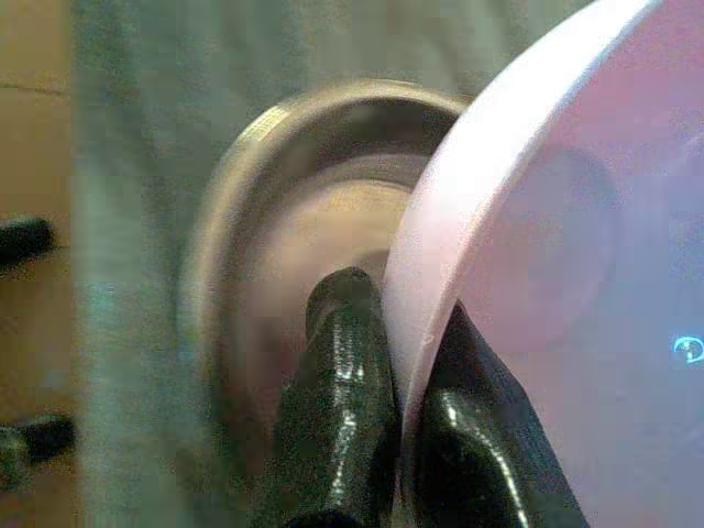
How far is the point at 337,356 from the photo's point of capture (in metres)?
0.064

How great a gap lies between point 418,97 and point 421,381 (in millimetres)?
104

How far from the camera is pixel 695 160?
13.3cm

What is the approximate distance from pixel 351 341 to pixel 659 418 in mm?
145

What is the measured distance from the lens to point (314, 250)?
0.142 m

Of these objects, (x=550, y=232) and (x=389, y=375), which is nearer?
(x=389, y=375)

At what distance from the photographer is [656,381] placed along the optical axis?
0.154 metres

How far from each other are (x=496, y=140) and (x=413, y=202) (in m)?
0.021

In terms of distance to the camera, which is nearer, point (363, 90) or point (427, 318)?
point (427, 318)

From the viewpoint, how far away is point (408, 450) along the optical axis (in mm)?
64

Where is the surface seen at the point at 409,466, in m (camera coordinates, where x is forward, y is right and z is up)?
(0.065, 0.009, -0.030)

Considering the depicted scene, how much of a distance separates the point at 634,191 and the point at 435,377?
116 mm

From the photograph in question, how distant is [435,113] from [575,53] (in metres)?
0.088

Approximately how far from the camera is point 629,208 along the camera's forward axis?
0.143m

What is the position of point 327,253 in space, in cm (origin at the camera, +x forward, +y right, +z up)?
(14.3, -0.7, 0.1)

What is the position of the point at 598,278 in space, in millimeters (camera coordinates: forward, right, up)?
(150, 85, -7)

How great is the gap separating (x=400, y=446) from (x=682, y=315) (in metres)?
0.138

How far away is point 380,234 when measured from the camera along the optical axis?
0.150m

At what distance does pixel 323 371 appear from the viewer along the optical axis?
0.203 ft

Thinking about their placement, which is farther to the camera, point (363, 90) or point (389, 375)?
point (363, 90)

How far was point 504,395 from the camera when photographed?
0.061m
